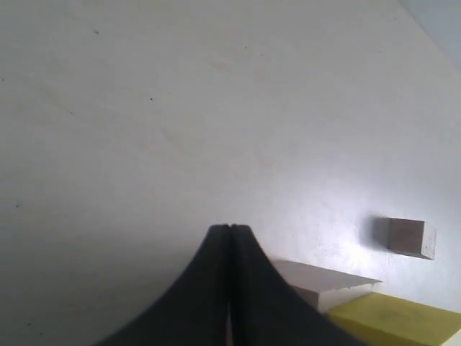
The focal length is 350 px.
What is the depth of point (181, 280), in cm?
8.2
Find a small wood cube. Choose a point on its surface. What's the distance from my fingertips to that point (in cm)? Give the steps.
Where the fingertips would meet: pixel (234, 251), depth ≈ 12.0 cm
Small wood cube: pixel (412, 237), depth ≈ 42.4 cm
Ahead = object depth − fingertip depth = 42.4 − 12.0 = 30.4 cm
Right of the fingertips ≈ 21.6 cm
Down from the fingertips ≈ 6.4 cm
Total distance = √(ahead² + right² + down²) = √(30.4² + 21.6² + 6.4²) = 37.8 cm
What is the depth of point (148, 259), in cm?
22.1
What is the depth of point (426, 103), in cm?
55.0
